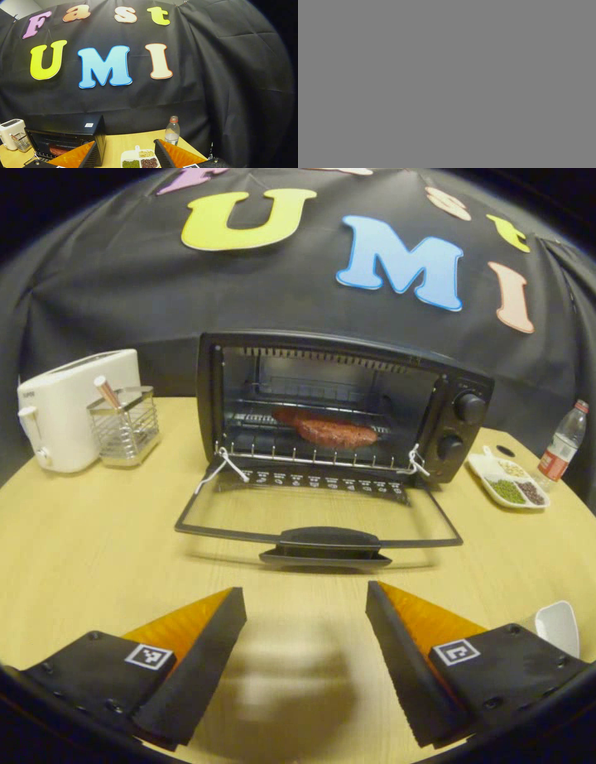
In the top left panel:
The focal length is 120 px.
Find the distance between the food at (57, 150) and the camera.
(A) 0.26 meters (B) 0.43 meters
A
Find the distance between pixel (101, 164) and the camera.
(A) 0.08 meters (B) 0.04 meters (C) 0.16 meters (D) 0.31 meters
D
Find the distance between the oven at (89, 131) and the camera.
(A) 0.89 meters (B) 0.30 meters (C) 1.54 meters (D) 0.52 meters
B
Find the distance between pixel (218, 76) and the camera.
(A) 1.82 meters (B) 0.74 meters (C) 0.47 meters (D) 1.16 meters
B
